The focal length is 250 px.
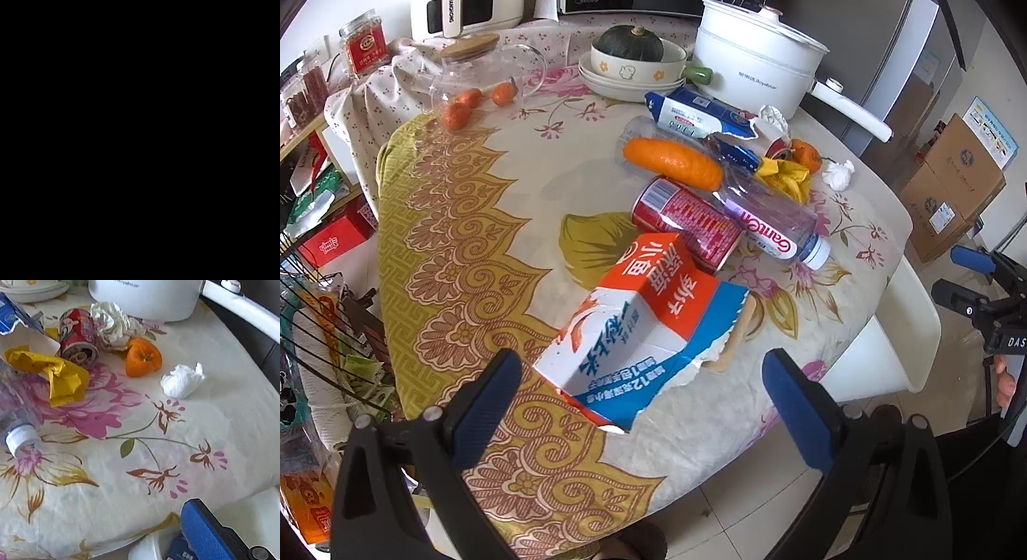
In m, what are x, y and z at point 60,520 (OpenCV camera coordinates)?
(-0.070, 0.093, 0.207)

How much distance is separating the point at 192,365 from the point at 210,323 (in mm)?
162

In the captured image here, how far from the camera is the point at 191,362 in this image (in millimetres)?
381

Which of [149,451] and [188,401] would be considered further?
[188,401]

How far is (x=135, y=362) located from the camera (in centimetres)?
31.6

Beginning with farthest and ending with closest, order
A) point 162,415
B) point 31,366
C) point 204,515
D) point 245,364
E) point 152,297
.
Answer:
point 245,364 → point 152,297 → point 162,415 → point 31,366 → point 204,515

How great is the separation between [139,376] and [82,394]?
9.1cm

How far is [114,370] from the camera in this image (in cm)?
33.4

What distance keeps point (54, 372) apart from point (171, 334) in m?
0.25

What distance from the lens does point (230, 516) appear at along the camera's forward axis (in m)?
0.43

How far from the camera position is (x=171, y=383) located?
0.31 m

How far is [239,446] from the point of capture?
0.30 meters

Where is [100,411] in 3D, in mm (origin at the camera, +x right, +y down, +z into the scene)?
(-46, -9, 288)

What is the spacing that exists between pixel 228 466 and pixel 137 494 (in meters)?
0.12

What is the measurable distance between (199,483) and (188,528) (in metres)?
0.16

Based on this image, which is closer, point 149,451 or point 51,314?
point 149,451

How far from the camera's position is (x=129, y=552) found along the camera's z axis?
44.7 centimetres

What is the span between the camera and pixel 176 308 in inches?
15.80

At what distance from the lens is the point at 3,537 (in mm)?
187

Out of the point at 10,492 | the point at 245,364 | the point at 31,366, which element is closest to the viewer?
the point at 10,492

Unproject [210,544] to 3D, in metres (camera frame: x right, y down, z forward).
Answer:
(0.030, 0.047, 0.087)

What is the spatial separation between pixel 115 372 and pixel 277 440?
25.4 centimetres

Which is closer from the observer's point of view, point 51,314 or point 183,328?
point 51,314
